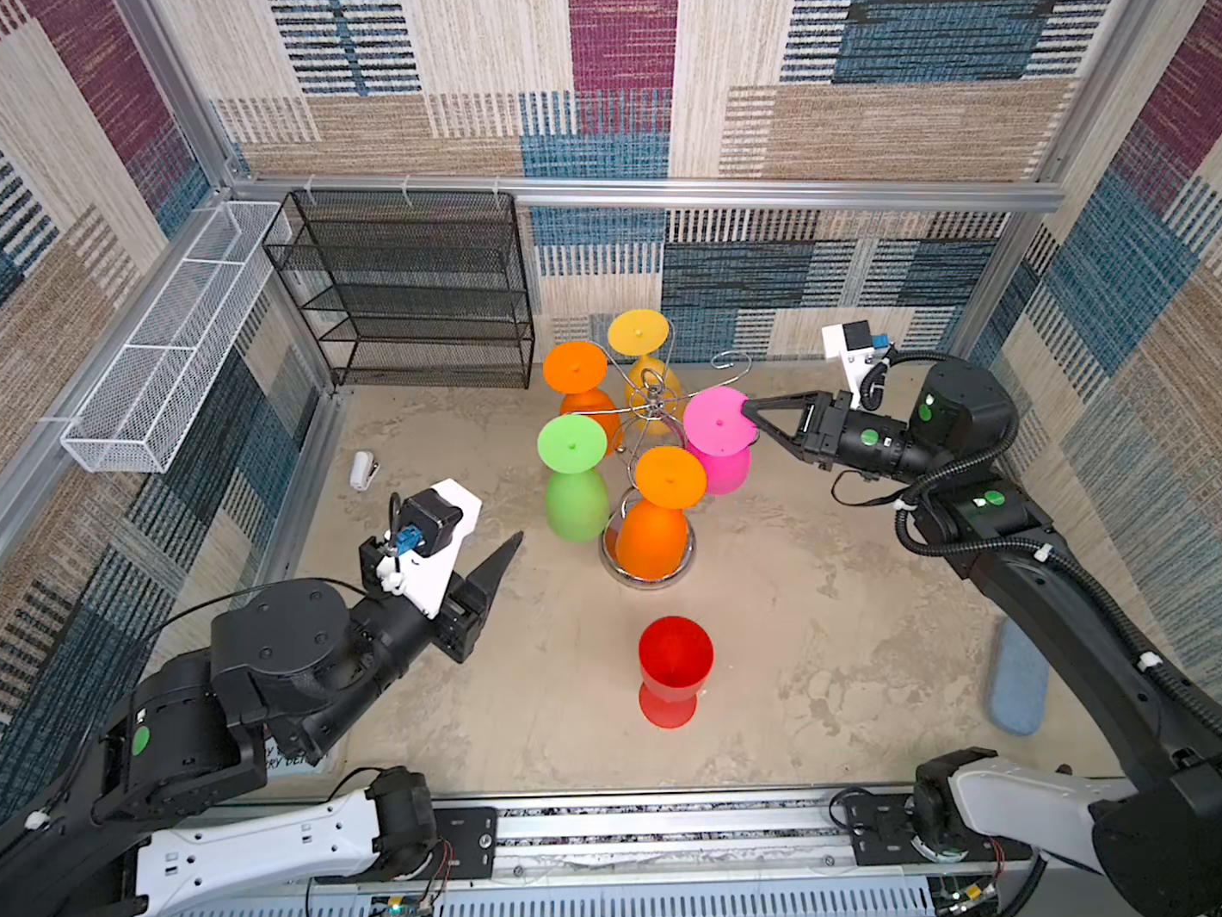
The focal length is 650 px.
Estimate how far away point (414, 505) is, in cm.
40.2
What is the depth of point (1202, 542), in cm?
74.4
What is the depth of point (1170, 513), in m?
0.790
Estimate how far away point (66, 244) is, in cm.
68.2
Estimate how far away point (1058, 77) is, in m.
0.876
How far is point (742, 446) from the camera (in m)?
0.677
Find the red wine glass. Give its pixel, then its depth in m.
(675, 659), 0.796 m
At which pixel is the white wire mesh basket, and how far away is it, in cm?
(137, 411), 72.0 cm
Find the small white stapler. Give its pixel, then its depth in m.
(365, 467), 1.053 m
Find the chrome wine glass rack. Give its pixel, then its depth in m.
(652, 582), 0.964 m
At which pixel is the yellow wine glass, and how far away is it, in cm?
(656, 398), 74.1 cm
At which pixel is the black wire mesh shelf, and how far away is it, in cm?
(399, 288), 112.6 cm
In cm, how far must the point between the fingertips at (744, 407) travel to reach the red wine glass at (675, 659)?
33.1
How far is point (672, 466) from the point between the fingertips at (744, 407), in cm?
9.7
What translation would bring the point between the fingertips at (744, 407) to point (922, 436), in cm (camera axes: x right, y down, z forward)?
13.7, 2.9, -10.1
